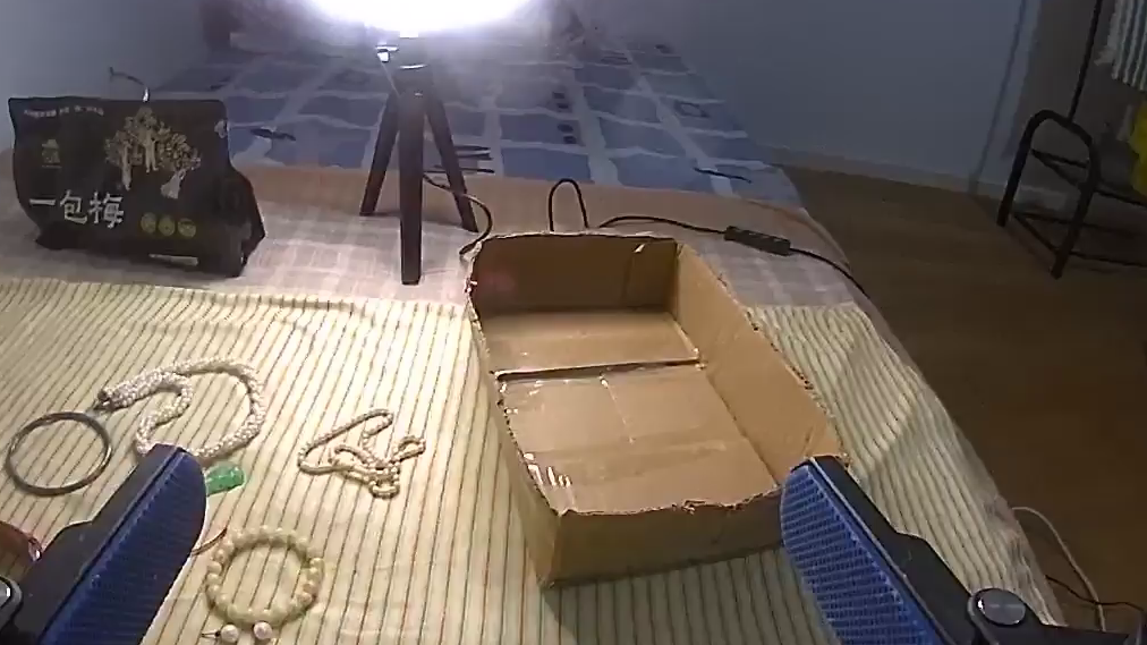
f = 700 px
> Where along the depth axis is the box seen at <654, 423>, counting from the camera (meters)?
Around 0.425 meters
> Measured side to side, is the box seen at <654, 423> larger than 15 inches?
No
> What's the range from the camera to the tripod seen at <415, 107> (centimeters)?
Around 56.5 centimeters
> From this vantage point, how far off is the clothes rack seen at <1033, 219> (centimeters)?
Around 168.7 centimeters
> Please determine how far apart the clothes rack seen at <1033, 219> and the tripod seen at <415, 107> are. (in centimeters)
Around 208.5 centimeters
